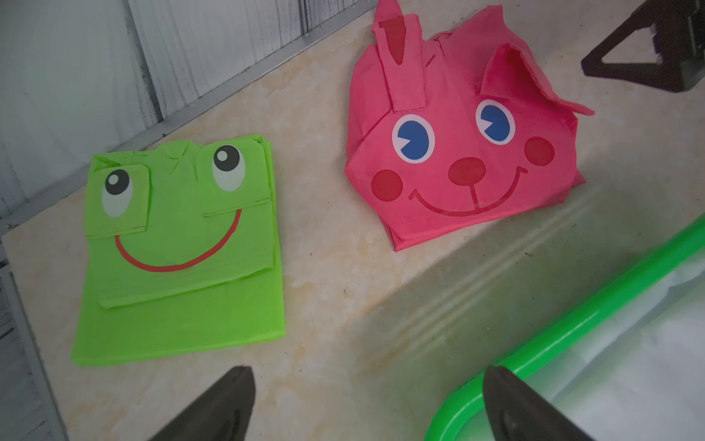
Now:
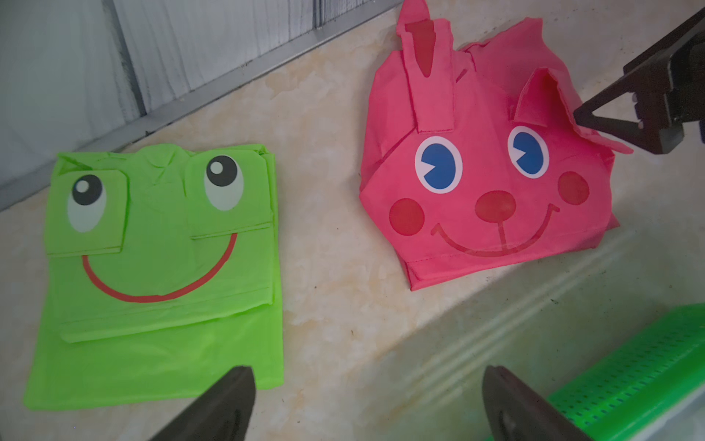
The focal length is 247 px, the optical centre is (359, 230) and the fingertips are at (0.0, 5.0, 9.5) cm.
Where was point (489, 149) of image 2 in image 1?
[459, 121]
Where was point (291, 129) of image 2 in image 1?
[285, 121]
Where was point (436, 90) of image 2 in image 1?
[408, 74]
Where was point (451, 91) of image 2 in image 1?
[422, 74]
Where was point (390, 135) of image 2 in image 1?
[369, 117]
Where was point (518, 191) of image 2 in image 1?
[487, 156]
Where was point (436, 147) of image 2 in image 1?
[410, 123]
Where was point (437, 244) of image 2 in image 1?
[415, 207]
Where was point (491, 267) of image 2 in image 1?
[466, 225]
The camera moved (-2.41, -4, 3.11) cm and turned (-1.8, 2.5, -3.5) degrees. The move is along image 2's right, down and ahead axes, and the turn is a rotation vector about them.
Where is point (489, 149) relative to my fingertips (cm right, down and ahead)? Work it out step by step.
Match in image 1: (459, 121)
Lens distortion: small
Corrected for the turn = (459, 121) rotated by (1.8, -2.5, 3.5) degrees = (455, 120)
Disparity in x = 455 - 489 = -34 px
Pixels from centre = 455 - 359 = 96 px
Depth = (focal length × move right - pixels from centre × move ahead) / disparity = (247 × (-2.41) - 96 × 3.11) / (-34) = (-595.27 - 298.56) / (-34) = -893.83 / (-34) = 26.3 cm
Right of the camera ≈ 13.9 cm
Down from the camera ≈ -8.2 cm
Offset = (right, down, depth) - fingertips = (13.9, -8.2, 26.3) - (0.0, 5.0, 9.5) = (13.9, -13.2, 16.8) cm
Is that point where the fingertips would close? no
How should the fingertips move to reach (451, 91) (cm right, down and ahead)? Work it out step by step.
Match in image 1: (422, 74)
Lens distortion: small
Corrected for the turn = (422, 74) rotated by (1.8, -2.5, 3.5) degrees = (421, 69)
Disparity in x = 421 - 451 = -30 px
Pixels from centre = 421 - 359 = 62 px
Depth = (focal length × move right - pixels from centre × move ahead) / disparity = (247 × (-2.41) - 62 × 3.11) / (-30) = (-595.27 - 192.82) / (-30) = -788.09 / (-30) = 26.3 cm
Right of the camera ≈ 9.8 cm
Down from the camera ≈ -14.0 cm
Offset = (right, down, depth) - fingertips = (9.8, -14.0, 26.3) - (0.0, 5.0, 9.5) = (9.8, -19.0, 16.8) cm
Is that point where the fingertips would close? no
